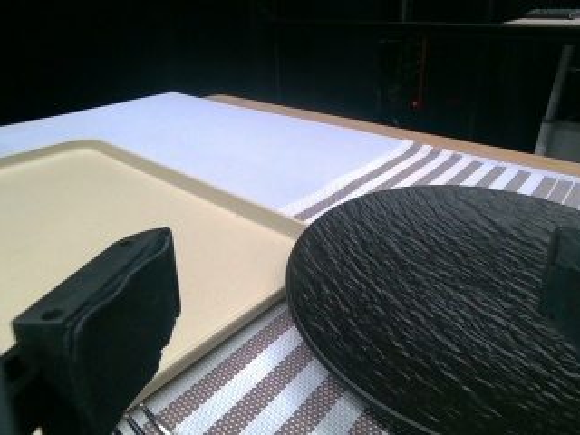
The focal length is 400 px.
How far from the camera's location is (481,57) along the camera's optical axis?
1.63 meters

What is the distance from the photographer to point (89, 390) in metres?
0.06

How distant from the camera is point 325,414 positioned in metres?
0.16

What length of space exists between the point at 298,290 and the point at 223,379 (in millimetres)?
53

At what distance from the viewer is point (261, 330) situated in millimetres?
207

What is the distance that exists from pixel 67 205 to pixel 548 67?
1716 mm

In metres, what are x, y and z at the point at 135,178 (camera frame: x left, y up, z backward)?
(0.148, 0.037, -0.391)

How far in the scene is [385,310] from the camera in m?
0.20

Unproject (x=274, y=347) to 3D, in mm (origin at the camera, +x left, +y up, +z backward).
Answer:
(7, -64, -196)

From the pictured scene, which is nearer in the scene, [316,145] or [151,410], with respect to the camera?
[151,410]

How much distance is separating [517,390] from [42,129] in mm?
632

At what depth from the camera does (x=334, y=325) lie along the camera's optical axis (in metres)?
0.18

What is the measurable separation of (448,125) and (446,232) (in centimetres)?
178.5

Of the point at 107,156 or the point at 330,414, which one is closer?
the point at 330,414

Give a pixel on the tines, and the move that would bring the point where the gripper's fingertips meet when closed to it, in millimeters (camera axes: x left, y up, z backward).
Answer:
(147,417), offset (76, -76, -55)

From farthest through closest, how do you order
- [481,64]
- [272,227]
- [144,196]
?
[481,64] > [144,196] > [272,227]

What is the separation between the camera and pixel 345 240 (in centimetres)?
24.5

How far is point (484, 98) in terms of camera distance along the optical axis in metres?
1.67
